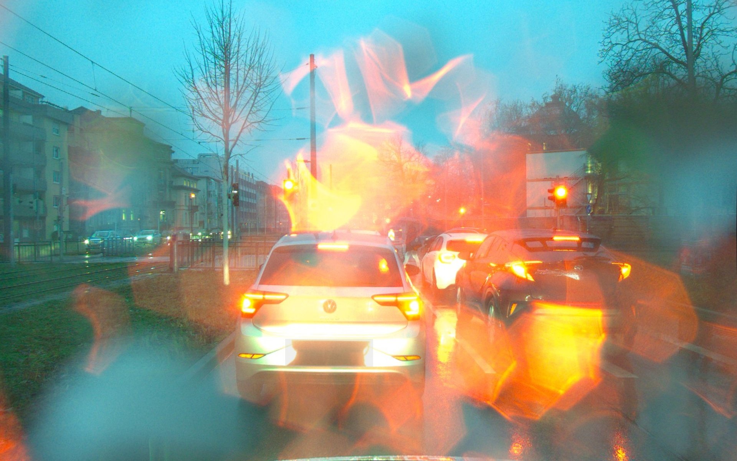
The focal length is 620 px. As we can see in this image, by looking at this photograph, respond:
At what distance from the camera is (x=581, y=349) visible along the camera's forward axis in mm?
7216

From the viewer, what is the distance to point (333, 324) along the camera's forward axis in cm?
511

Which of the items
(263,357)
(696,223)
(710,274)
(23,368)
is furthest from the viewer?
(696,223)

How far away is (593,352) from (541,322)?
0.72m

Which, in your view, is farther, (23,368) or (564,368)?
(564,368)

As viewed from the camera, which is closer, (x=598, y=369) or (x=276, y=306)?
(x=276, y=306)

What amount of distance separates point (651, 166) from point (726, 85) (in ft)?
7.41

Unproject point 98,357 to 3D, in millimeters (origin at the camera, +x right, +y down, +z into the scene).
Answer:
(-2999, 1352, 6733)

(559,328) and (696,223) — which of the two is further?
(696,223)

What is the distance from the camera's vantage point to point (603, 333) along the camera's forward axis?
715 cm

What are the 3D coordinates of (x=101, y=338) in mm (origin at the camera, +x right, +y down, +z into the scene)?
(-3475, 1356, 7882)

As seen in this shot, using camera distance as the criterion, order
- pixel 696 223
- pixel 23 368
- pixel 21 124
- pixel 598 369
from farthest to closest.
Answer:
pixel 21 124 > pixel 696 223 > pixel 598 369 > pixel 23 368

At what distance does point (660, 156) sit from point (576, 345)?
8.92m

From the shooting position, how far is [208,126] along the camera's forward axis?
1412 centimetres

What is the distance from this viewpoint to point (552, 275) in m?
7.33

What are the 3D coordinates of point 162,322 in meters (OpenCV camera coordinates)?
(-3.17, 1.36, 9.29)

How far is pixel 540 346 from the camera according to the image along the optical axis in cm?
726

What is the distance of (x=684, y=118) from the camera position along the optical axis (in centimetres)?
1423

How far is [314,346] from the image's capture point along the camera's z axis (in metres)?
5.07

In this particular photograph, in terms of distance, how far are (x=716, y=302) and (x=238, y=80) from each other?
11.0 meters

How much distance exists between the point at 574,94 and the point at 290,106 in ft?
82.4

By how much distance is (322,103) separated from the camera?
31.3 m

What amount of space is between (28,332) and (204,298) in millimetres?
4234
